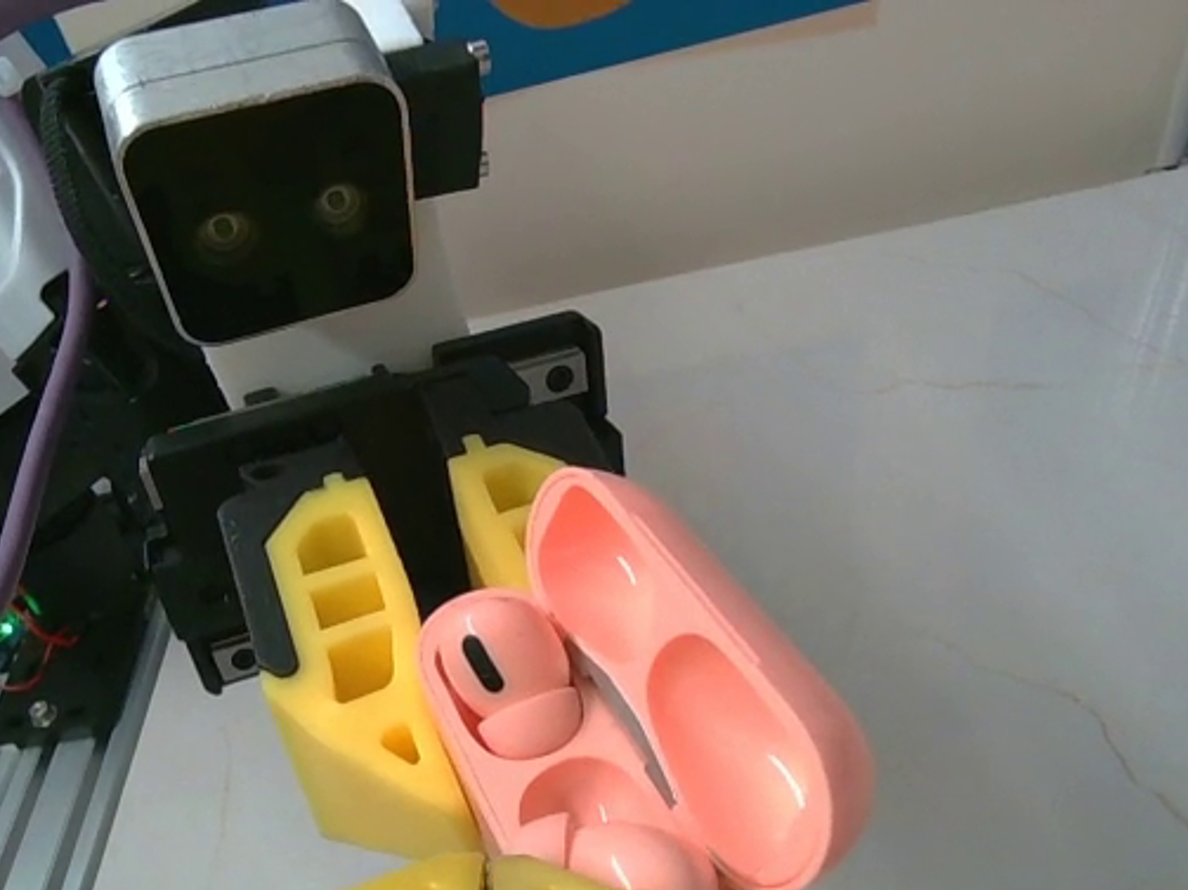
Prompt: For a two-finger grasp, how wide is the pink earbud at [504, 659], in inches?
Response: about 0.6 in

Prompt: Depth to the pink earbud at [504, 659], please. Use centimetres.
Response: about 11.3 cm

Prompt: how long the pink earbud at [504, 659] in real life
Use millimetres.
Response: about 20 mm

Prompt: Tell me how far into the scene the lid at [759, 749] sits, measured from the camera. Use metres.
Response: about 0.096 m

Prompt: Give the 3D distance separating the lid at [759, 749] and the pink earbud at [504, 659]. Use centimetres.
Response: about 3.2 cm

